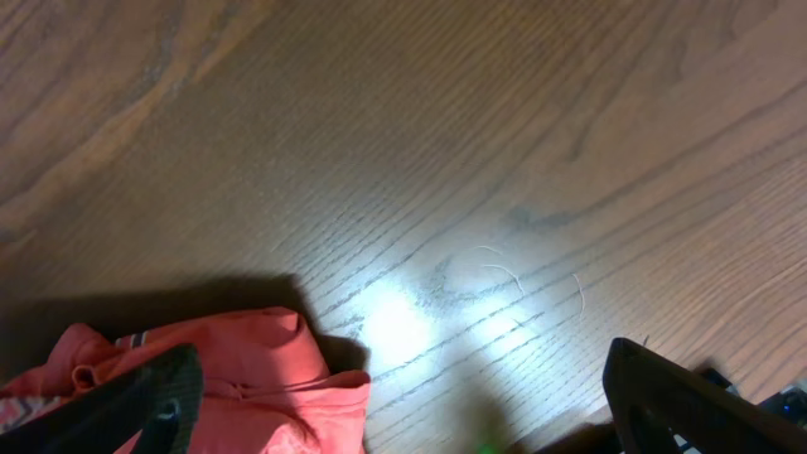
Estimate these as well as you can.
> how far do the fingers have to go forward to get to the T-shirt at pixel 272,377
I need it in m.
Approx. 0.118 meters.
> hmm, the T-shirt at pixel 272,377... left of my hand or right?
Left.
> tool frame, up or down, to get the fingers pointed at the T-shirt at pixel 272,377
Down.
